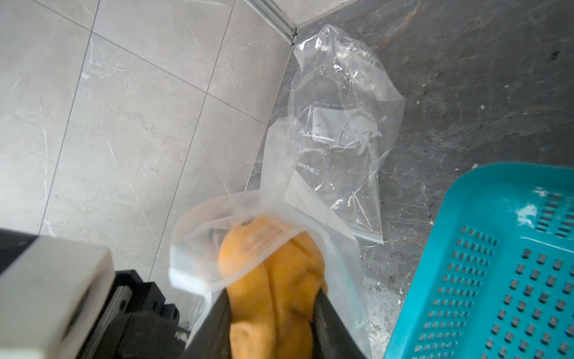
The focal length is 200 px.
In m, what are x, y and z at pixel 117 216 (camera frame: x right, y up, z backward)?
(-0.418, -0.089, -0.528)

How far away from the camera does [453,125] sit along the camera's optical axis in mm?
258

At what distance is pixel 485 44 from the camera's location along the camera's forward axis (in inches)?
9.87

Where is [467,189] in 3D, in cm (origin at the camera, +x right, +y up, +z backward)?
(15.2, -0.7, -15.9)

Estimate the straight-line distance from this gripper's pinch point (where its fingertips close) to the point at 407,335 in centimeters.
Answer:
15.0

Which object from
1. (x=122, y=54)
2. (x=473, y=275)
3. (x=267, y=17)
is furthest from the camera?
(x=267, y=17)

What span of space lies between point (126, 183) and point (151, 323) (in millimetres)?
523

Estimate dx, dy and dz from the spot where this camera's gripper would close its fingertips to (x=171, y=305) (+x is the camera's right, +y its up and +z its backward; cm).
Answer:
(-8.4, -4.2, -6.3)

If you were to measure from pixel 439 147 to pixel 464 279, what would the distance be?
0.504ft

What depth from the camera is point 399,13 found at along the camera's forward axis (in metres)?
0.35

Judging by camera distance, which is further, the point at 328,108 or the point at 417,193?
the point at 328,108

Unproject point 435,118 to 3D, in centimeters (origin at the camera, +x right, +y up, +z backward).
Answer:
(21.8, 7.9, -27.5)

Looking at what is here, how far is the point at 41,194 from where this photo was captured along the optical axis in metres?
0.44

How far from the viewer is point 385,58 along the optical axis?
0.35m

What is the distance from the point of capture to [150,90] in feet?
1.64

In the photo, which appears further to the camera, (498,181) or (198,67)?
(198,67)

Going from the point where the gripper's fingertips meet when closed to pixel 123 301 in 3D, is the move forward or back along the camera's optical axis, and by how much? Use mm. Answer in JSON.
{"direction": "forward", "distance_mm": 34}

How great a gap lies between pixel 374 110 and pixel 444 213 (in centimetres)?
21.5

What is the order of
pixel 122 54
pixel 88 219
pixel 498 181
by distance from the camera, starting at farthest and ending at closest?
pixel 88 219 → pixel 122 54 → pixel 498 181

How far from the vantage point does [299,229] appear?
0.292ft

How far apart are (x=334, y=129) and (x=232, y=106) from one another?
0.36m

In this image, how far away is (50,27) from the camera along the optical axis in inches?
15.43

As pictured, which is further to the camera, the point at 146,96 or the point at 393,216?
the point at 146,96

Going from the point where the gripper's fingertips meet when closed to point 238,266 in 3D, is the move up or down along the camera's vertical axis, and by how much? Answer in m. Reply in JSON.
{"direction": "up", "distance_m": 0.019}

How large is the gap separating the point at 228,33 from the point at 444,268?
0.66 meters

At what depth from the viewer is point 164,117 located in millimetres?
531

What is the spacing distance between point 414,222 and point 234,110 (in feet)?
1.77
